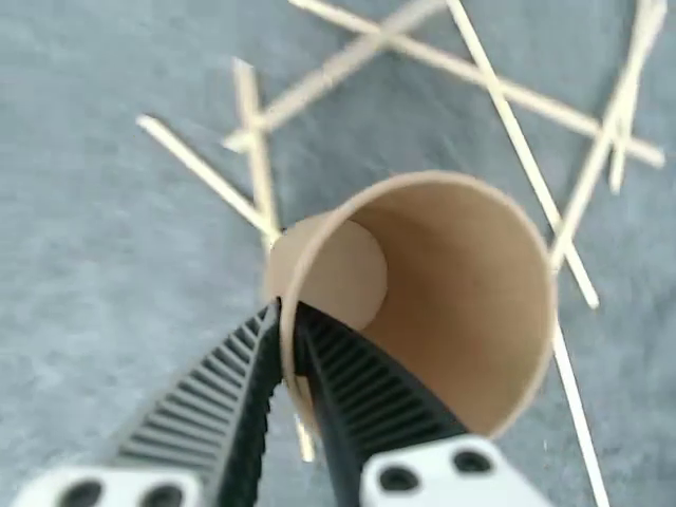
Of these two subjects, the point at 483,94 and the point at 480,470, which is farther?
the point at 483,94

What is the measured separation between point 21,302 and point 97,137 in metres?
0.093

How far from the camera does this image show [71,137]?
24.3 cm

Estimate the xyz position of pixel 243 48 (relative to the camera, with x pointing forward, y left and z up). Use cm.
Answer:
(24.2, 4.7, 10.4)

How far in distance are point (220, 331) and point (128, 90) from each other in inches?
5.15

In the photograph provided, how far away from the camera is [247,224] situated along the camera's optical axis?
244 millimetres

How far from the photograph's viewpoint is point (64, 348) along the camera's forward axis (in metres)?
0.244

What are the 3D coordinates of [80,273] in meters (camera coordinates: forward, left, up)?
(0.244, 0.130, -0.009)

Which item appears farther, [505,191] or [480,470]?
[505,191]

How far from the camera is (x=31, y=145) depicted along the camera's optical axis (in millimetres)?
243

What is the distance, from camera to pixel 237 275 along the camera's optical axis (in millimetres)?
244

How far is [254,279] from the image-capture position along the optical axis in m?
0.244

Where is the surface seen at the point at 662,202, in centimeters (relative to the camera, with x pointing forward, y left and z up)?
(24.2, -16.5, 2.6)

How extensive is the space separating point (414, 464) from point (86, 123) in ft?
0.788

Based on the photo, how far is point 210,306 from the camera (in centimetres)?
24.4

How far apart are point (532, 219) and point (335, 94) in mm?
119

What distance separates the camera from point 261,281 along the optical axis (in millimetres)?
244

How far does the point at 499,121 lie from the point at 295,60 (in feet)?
0.353

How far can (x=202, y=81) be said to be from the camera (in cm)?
24.2

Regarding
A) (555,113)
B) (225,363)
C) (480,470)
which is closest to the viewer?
(480,470)

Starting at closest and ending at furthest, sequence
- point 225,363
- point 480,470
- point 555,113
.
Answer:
1. point 480,470
2. point 225,363
3. point 555,113

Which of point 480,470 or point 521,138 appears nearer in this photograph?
point 480,470
